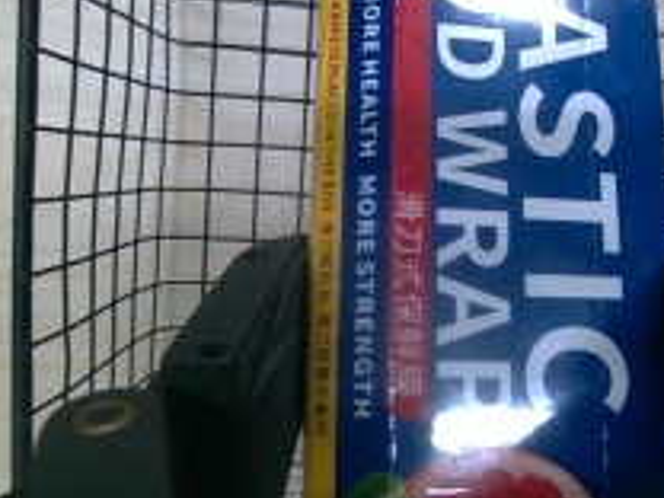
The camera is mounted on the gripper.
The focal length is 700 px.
- depth excess of point x=228, y=167 over point x=327, y=368: 108 millimeters
- sensor-to-point x=579, y=448 distance: 82 millimeters
- closer to viewer point x=343, y=339 vs point x=260, y=173: point x=343, y=339
